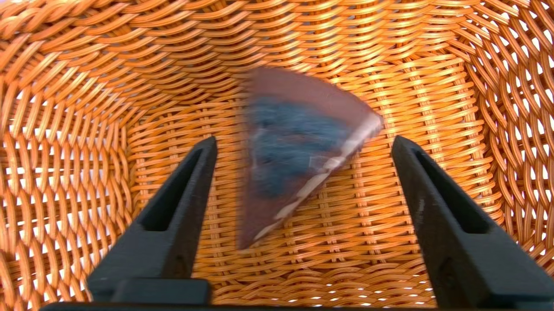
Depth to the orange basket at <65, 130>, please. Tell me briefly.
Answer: Somewhere near 165 mm.
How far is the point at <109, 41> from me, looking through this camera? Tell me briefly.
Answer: Maybe 148 mm.
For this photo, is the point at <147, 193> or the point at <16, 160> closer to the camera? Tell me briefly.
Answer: Going with the point at <16, 160>.
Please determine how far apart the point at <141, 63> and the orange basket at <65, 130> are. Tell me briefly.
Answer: Just about 60 mm.
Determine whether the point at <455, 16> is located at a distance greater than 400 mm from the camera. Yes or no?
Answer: No.
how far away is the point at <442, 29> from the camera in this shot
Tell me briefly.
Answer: Roughly 171 mm from the viewpoint.
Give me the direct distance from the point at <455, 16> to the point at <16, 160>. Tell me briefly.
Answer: About 251 mm, straight-line.
